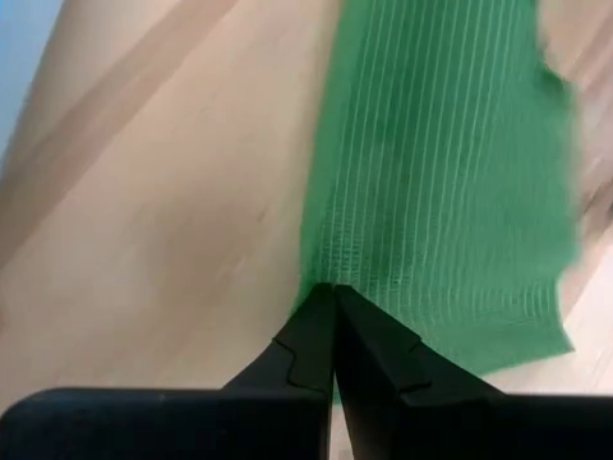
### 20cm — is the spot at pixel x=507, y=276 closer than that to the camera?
yes

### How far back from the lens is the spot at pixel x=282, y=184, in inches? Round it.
4

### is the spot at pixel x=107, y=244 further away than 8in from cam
no

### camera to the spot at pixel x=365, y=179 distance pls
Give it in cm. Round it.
11

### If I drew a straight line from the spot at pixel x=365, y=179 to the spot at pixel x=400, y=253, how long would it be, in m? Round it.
0.02

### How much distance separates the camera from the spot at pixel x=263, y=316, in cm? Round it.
10

